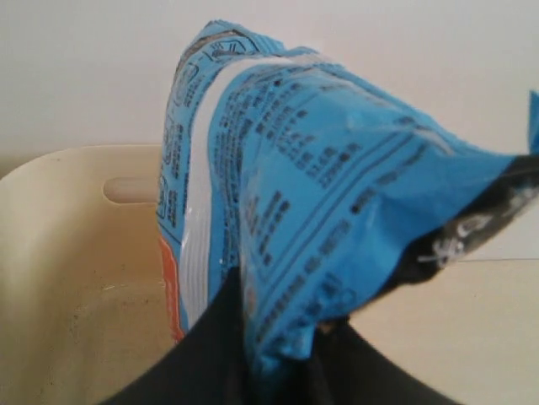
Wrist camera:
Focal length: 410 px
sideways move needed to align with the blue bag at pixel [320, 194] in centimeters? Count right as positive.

0.9

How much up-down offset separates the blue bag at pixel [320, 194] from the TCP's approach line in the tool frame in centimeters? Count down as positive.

-4.5

